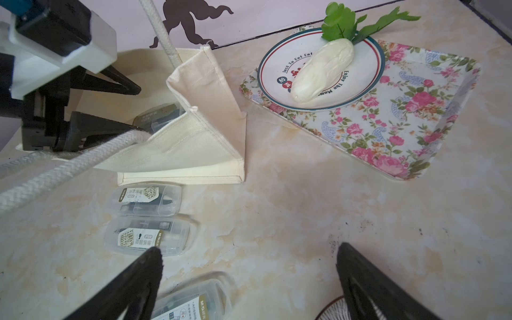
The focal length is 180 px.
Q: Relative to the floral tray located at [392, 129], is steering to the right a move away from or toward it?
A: toward
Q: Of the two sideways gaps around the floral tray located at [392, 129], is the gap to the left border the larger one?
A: yes
